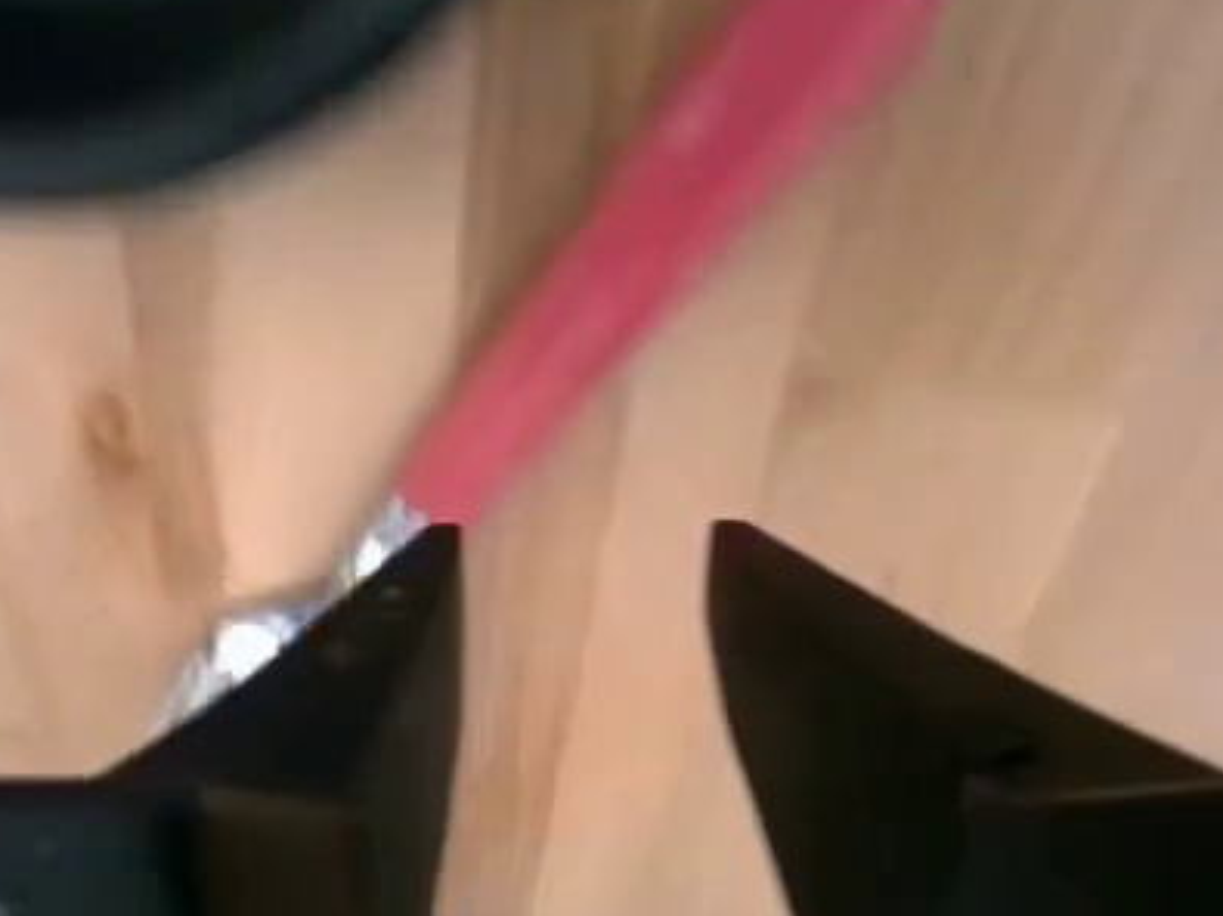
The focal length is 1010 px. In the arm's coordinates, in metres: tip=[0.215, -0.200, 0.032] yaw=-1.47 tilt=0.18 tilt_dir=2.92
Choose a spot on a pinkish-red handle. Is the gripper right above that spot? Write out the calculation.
Pinkish-red handle: pixel (682, 177)
Going straight down, the gripper lands at: (576, 428)
Error right in the picture ≈ 0.011 m
Error up in the picture ≈ 0.034 m
Picture right, in the arm's axes = (cos(yaw), sin(yaw)) = (cos(-1.47), sin(-1.47)) = (0.101, -0.995)
Picture up, in the arm's axes = (-sin(yaw), cos(yaw)) = (0.995, 0.101)
Move = error right · picture right + error up · picture up = 0.011 · (0.101, -0.995) + 0.034 · (0.995, 0.101) = (0.035, -0.008) m
Target = tip + move = (0.215, -0.200) + (0.035, -0.008) = (0.250, -0.208) m
Length of the move = √(0.035² + (-0.008)²) = 0.036 m
Lined up (within 0.02 m)? 0.036 ≥ 0.02, so no
